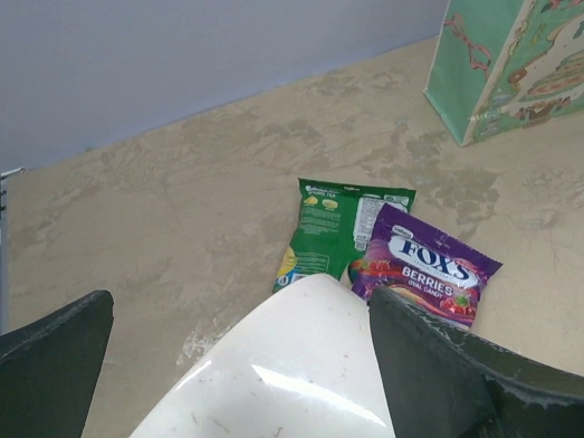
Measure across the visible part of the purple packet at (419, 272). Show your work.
True size ≈ 12.2 cm
Edge pixels: (367, 247), (478, 302)
Apparent size = √((478 − 367)² + (302 − 247)²) = 124 px
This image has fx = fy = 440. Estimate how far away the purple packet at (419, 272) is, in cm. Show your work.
Distance = focal length × true size / apparent size = 440 × 12.2 / 124 = 43.3 cm
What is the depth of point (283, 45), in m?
0.628
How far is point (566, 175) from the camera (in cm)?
52.2
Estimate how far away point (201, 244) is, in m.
0.538
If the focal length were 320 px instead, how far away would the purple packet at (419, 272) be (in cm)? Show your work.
Distance = focal length × true size / apparent size = 320 × 12.2 / 124 = 31.5 cm
